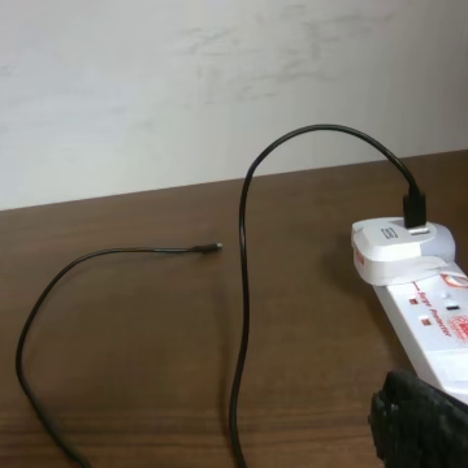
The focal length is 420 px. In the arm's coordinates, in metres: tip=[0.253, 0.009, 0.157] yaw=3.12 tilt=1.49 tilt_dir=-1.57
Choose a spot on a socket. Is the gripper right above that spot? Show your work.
Socket: at (451, 324)
Going straight down, the gripper lands: below the image
Offset right in the image ≈ 0.161 m
Offset up in the image ≈ 0.156 m
Image right, in the arm's axes = (cos(yaw), sin(yaw)) = (cos(3.12), sin(3.12)) = (-1.000, 0.022)
Image up, in the arm's axes = (-sin(yaw), cos(yaw)) = (-0.022, -1.000)
Move = offset right × image right + offset up × image up = 0.161 × (-1.000, 0.022) + 0.156 × (-0.022, -1.000) = (-0.164, -0.152) m
Goal = tip + move = (0.253, 0.009) + (-0.164, -0.152) = (0.089, -0.143) m
Distance to move = √((-0.164)² + (-0.152)²) = 0.224 m
Lined up (within 0.02 m)? 0.224 ≥ 0.02, so no
